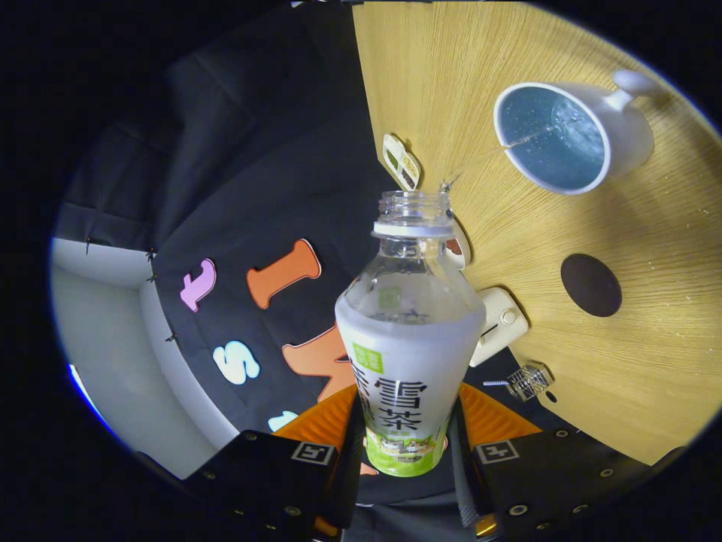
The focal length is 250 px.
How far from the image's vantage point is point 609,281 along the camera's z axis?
0.18m

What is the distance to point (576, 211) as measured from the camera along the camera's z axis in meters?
0.19

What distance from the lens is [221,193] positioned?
3.311 feet

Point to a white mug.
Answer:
(573, 135)

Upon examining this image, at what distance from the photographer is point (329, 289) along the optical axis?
2.709ft

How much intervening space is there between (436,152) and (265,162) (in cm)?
86.2

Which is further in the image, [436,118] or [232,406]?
[232,406]

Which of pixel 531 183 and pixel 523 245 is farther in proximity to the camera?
pixel 523 245

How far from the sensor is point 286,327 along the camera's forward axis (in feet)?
2.76

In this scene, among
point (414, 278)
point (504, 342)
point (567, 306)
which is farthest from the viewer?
point (504, 342)

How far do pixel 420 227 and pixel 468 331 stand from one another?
1.74 inches

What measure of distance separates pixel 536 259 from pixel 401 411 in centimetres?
36.5

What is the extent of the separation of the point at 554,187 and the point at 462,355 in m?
0.13

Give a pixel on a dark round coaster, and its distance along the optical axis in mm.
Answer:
(590,284), 218 mm

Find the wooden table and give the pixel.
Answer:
(672, 248)

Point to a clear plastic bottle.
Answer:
[408,331]

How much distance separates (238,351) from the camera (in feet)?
2.91

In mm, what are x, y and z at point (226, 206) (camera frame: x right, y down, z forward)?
(-648, -342, 996)

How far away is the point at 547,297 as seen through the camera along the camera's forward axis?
33.7 cm

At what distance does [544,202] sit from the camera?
0.24 meters

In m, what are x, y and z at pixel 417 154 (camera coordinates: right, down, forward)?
(0.112, -0.297, 0.479)
